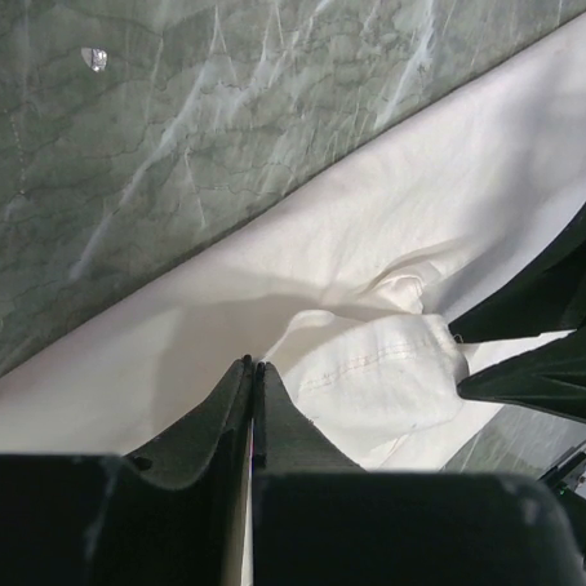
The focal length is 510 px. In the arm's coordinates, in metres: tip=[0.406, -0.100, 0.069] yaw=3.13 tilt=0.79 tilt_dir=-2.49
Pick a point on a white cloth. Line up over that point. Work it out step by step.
White cloth: pixel (425, 220)
Where the gripper would land: (179, 318)
Error right in the image ≈ 0.142 m
Error up in the image ≈ 0.015 m
Image right, in the arm's axes = (cos(yaw), sin(yaw)) = (cos(3.13), sin(3.13)) = (-1.000, 0.012)
Image up, in the arm's axes = (-sin(yaw), cos(yaw)) = (-0.012, -1.000)
Move = error right * image right + error up * image up = 0.142 * (-1.000, 0.012) + 0.015 * (-0.012, -1.000) = (-0.142, -0.013) m
Goal = tip + move = (0.406, -0.100) + (-0.142, -0.013) = (0.264, -0.113) m
Length of the move = sqrt((-0.142)^2 + (-0.013)^2) = 0.143 m
Lined up already (within 0.02 m)? 0.143 >= 0.02, so no
